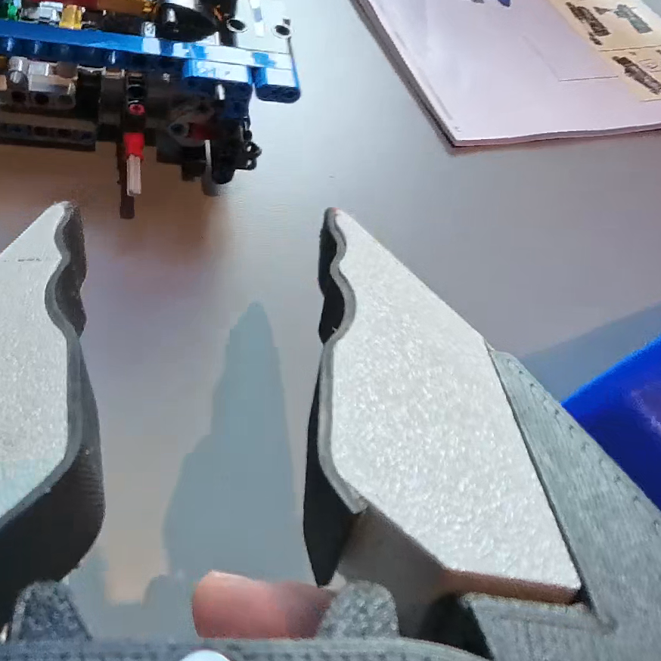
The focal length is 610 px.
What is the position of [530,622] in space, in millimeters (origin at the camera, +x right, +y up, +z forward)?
(18, -27, 67)

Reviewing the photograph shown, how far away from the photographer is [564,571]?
72mm

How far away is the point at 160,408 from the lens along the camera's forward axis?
0.576ft

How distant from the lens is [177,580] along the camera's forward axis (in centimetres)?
15.8

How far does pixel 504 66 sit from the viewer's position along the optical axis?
32.1 centimetres

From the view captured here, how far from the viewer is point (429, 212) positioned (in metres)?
0.254

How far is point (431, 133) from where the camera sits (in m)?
0.280

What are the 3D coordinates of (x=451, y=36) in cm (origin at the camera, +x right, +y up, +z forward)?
(5.9, 15.2, 31.8)

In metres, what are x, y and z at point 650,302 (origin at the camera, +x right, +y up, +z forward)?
(0.121, 0.014, 0.273)

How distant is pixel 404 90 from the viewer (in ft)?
0.948

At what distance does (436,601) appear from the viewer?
0.230ft

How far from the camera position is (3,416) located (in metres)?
0.074
